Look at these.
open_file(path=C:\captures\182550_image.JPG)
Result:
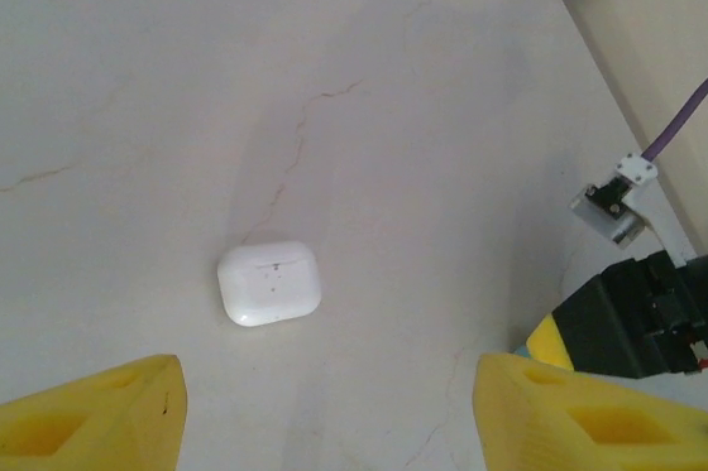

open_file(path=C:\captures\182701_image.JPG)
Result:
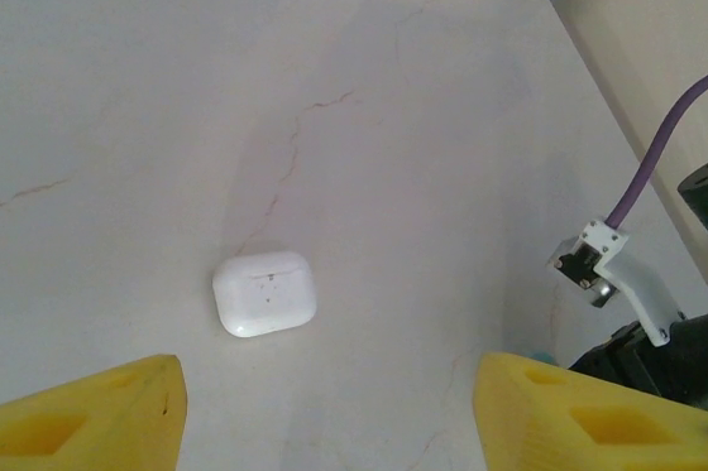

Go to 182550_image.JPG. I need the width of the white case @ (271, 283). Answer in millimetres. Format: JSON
{"answer_mm": 58}

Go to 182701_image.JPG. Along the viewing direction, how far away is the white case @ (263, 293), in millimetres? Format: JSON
{"answer_mm": 272}

